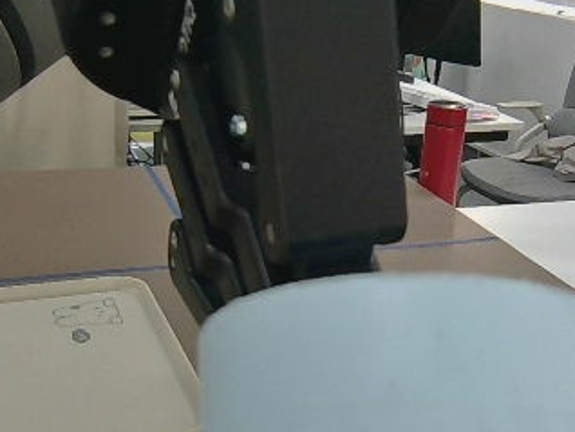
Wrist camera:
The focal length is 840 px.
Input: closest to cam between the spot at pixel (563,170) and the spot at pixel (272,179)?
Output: spot at pixel (272,179)
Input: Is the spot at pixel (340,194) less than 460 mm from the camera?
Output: yes
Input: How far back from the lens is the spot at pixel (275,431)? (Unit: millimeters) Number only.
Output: 119
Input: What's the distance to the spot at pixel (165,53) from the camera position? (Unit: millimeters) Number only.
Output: 257
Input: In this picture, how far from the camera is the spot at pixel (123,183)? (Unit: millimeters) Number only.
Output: 1245
